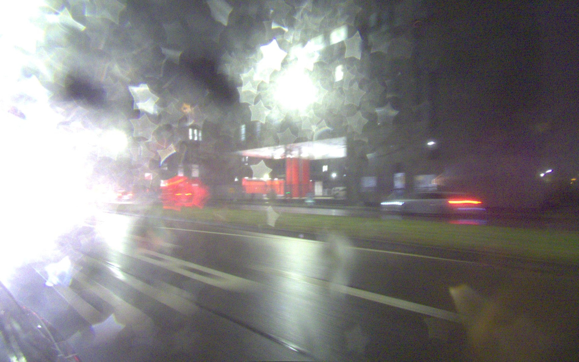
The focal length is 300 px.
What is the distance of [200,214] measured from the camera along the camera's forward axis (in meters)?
14.7

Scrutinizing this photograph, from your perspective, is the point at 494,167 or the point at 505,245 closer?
the point at 505,245

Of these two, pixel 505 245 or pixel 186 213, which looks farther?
pixel 186 213

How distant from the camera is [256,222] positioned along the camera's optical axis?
36.6 ft

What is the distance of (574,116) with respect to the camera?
15596mm

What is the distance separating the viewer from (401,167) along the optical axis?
94.5 ft

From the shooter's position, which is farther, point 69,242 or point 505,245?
point 69,242

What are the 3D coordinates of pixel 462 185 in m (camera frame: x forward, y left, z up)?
(25.34, -14.96, -0.45)

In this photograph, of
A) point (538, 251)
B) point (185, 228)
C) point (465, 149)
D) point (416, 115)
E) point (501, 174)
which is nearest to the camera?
point (538, 251)

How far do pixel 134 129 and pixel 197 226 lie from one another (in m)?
67.8

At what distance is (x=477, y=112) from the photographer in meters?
24.7

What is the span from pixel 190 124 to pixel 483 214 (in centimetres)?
6255

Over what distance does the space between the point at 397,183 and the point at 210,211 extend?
63.9 ft

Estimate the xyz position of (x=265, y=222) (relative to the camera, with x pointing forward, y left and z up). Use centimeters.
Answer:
(1087, 72, -150)

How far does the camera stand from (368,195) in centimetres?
3096

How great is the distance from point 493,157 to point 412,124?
7119mm

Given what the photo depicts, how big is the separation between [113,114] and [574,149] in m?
88.2

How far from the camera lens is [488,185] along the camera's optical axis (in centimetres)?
2414

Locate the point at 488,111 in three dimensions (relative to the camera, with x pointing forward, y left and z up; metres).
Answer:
(24.28, -16.40, 5.36)

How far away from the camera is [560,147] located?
56.6 feet

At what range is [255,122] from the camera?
42.5 meters

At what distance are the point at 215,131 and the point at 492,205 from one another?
29.2 meters

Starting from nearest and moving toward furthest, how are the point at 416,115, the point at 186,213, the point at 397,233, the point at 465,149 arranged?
the point at 397,233 → the point at 186,213 → the point at 465,149 → the point at 416,115
